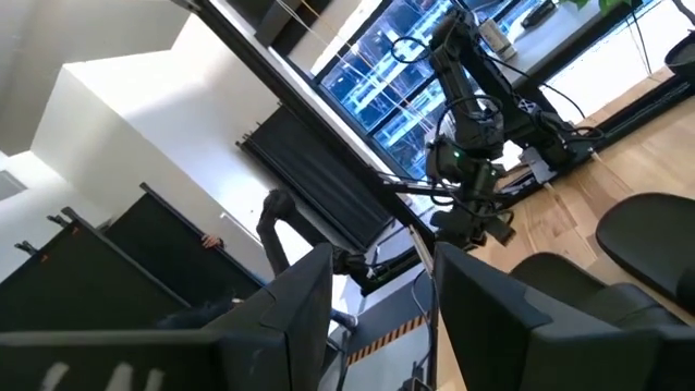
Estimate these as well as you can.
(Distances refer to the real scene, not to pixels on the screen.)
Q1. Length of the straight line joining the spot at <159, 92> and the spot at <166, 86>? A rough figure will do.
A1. 0.1 metres

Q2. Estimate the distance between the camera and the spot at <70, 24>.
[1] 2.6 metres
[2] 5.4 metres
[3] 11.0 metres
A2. 1

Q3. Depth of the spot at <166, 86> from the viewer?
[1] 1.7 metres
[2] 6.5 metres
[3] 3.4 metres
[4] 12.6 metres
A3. 3

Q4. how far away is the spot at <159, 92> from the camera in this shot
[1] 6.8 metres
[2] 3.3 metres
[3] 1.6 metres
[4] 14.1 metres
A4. 2

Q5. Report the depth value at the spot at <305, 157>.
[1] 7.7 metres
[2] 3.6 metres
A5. 2

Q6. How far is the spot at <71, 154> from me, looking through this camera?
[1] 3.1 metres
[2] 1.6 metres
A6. 1

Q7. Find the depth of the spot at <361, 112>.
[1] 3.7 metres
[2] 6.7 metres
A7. 1

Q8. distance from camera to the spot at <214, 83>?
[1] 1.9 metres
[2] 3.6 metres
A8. 2

